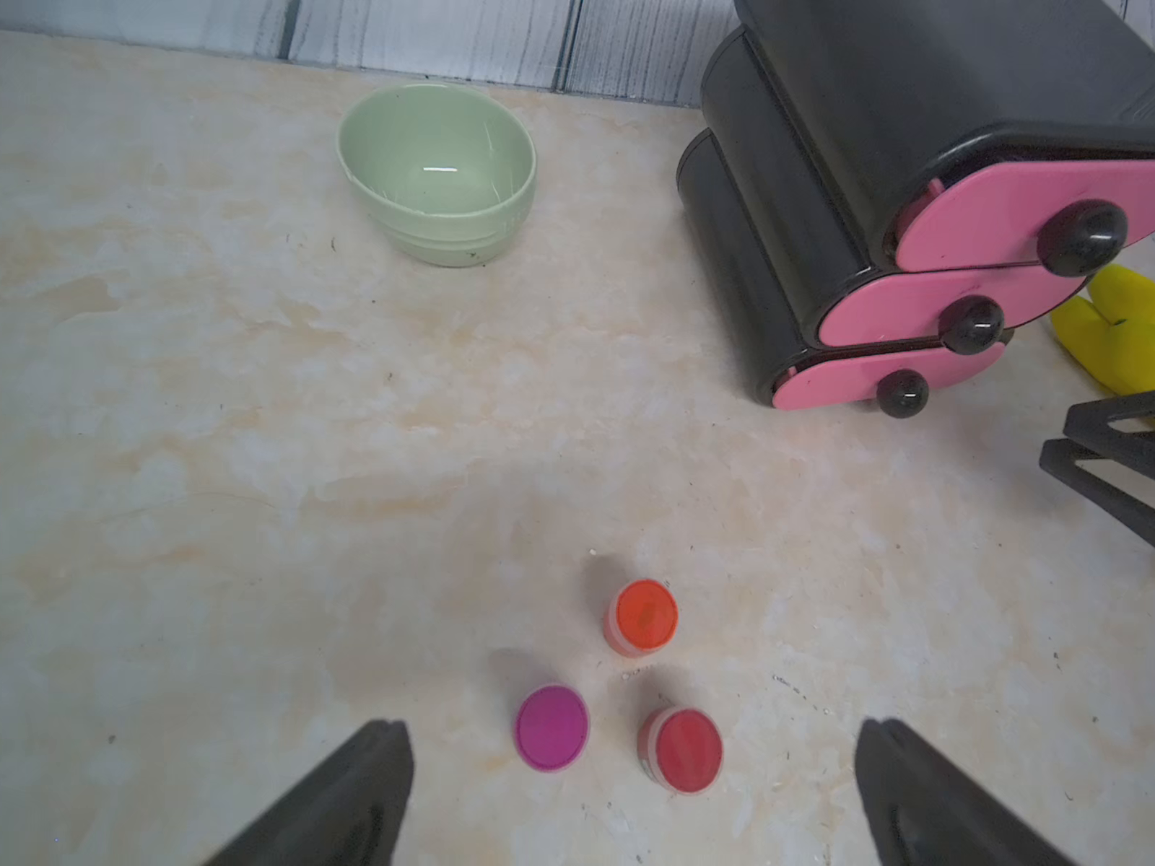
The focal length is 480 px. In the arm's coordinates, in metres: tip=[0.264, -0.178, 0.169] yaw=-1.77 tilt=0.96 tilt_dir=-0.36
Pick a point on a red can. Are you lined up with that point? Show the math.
Red can: pixel (677, 741)
Where the gripper would land if lowered vertically: (551, 724)
Gap right in the image ~ 0.053 m
Gap up in the image ~ -0.006 m
Image right, in the arm's axes = (cos(yaw), sin(yaw)) = (cos(-1.77), sin(-1.77)) = (-0.198, -0.980)
Image up, in the arm's axes = (-sin(yaw), cos(yaw)) = (0.980, -0.198)
Move = gap right * image right + gap up * image up = 0.053 * (-0.198, -0.980) + (-0.006) * (0.980, -0.198) = (-0.016, -0.051) m
Target = tip + move = (0.264, -0.178) + (-0.016, -0.051) = (0.248, -0.229) m
Length of the move = sqrt((-0.016)**2 + (-0.051)**2) = 0.053 m
Lined up (within 0.02 m)? 0.053 >= 0.02, so no
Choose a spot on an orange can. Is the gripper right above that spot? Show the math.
Orange can: pixel (643, 611)
Where the gripper would land if lowered vertically: (551, 724)
Gap right in the image ~ 0.040 m
Gap up in the image ~ 0.045 m
Image right, in the arm's axes = (cos(yaw), sin(yaw)) = (cos(-1.77), sin(-1.77)) = (-0.198, -0.980)
Image up, in the arm's axes = (-sin(yaw), cos(yaw)) = (0.980, -0.198)
Move = gap right * image right + gap up * image up = 0.040 * (-0.198, -0.980) + 0.045 * (0.980, -0.198) = (0.036, -0.048) m
Target = tip + move = (0.264, -0.178) + (0.036, -0.048) = (0.300, -0.226) m
Length of the move = sqrt(0.036**2 + (-0.048)**2) = 0.060 m
Lined up (within 0.02 m)? 0.060 >= 0.02, so no
